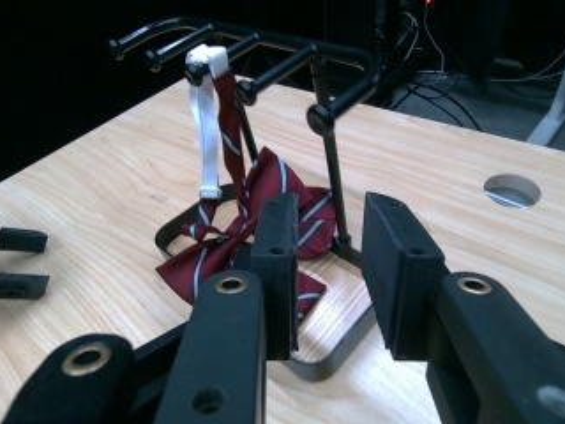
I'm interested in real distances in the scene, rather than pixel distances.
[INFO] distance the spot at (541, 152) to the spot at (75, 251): 50 cm
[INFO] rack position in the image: (334, 186)
